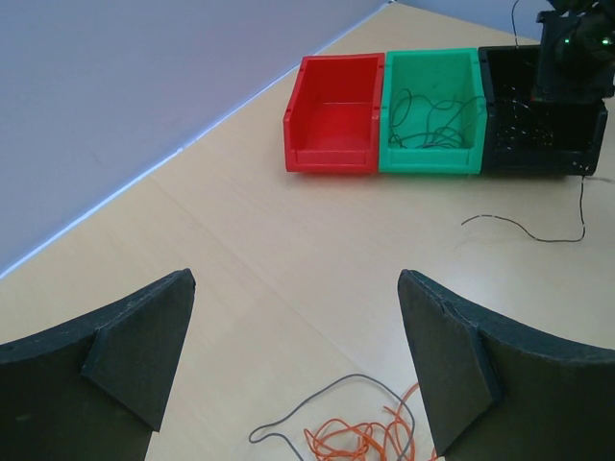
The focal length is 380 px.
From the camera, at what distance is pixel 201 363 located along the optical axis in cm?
39.2

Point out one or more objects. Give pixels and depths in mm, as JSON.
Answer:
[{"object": "green bin", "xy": [429, 159], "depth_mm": 454}, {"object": "red bin", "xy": [332, 158], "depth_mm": 482}, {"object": "black bin", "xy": [530, 159], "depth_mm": 429}]

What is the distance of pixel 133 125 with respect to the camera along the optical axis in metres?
0.527

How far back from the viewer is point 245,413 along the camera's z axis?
358 mm

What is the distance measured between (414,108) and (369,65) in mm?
93

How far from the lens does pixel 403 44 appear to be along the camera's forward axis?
0.670 meters

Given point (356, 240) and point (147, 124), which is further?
point (147, 124)

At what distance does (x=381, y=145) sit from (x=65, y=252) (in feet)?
1.453

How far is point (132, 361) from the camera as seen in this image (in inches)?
3.94

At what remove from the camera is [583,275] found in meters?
0.384

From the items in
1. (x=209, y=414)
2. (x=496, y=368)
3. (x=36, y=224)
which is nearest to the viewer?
(x=496, y=368)

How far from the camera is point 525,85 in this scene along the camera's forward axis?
20.38 inches

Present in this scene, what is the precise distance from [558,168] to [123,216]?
0.561 meters

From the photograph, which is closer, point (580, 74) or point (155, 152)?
point (580, 74)

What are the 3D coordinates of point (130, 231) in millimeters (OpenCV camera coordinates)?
(-246, -5, 512)

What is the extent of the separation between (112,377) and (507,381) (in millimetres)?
88

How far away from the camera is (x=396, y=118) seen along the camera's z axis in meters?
0.555

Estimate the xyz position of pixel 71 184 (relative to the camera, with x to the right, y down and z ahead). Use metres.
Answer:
(-0.327, -0.070, 0.510)
